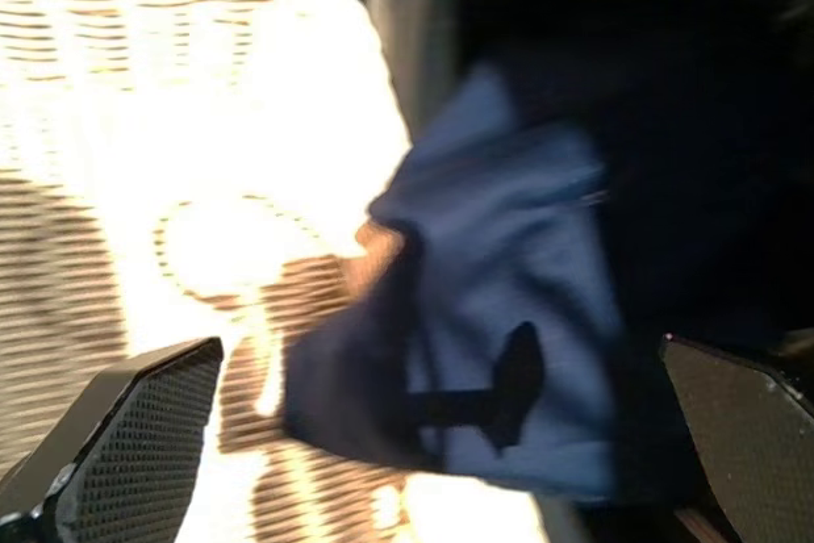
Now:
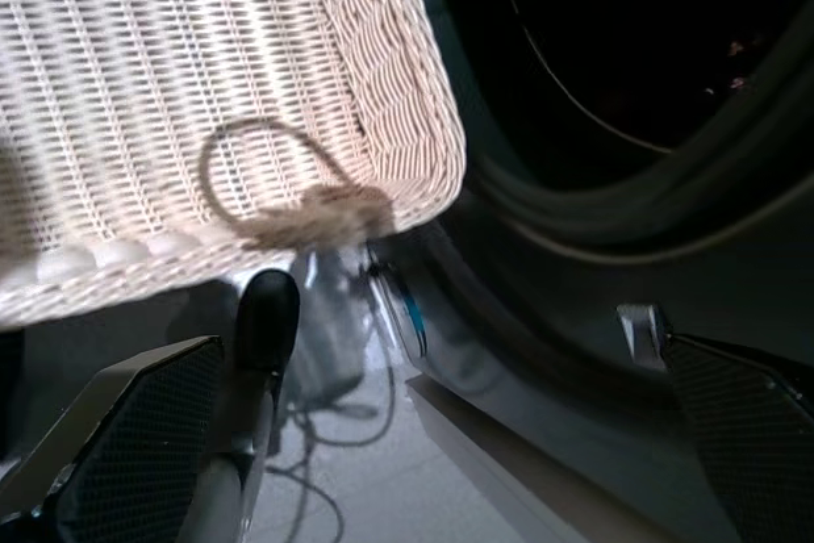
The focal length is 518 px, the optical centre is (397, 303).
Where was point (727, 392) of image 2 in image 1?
on the gripper
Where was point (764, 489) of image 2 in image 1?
on the gripper
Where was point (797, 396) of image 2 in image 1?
on the gripper
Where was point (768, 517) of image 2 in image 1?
on the gripper
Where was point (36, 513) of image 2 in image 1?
on the gripper
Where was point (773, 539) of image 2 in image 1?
on the gripper
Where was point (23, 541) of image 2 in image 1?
on the gripper
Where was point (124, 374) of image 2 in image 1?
on the gripper
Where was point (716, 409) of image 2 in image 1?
on the gripper
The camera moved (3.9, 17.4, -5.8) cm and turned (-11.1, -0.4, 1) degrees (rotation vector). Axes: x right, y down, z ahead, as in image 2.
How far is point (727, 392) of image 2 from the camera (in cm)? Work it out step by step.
Same point in image 1: it moves with the camera, so can't triangulate
Depth by eye ≈ 8.2 cm
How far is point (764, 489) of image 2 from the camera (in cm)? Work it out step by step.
Same point in image 1: it moves with the camera, so can't triangulate
Depth by eye ≈ 7.5 cm
